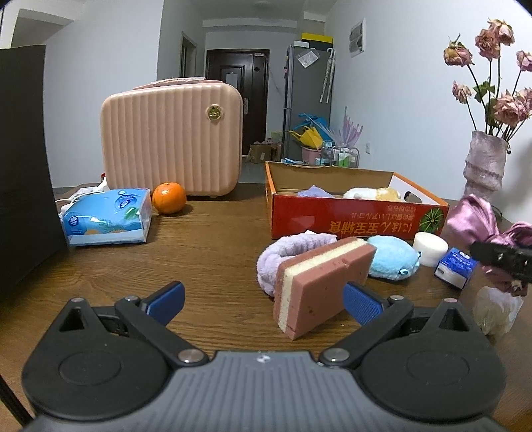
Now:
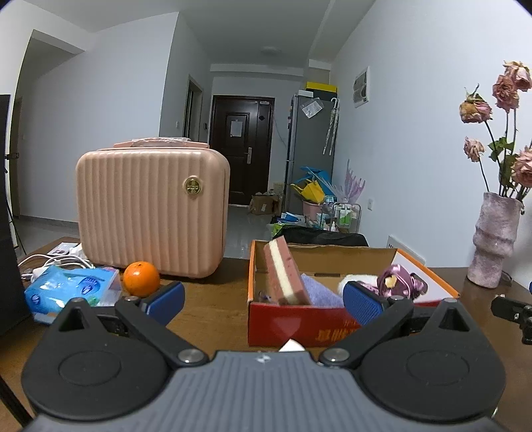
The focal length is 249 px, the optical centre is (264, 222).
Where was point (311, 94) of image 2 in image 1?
[307, 44]
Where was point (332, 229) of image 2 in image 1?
hidden
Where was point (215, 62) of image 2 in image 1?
[207, 18]
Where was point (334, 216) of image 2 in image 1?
[333, 159]
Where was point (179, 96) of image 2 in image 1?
[173, 53]
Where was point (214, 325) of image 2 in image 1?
[239, 227]
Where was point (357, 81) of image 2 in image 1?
[353, 32]
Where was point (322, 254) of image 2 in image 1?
[327, 174]
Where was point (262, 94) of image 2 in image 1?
[257, 46]
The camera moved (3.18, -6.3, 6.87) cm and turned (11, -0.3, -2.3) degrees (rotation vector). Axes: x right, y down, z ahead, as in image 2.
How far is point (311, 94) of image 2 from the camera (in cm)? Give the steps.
Same point in image 1: (307, 44)
Lens distortion: too large to triangulate
Depth by eye: about 275.5 cm
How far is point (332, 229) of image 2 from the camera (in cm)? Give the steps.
Same point in image 1: hidden, so can't triangulate
Depth by eye: about 204.2 cm
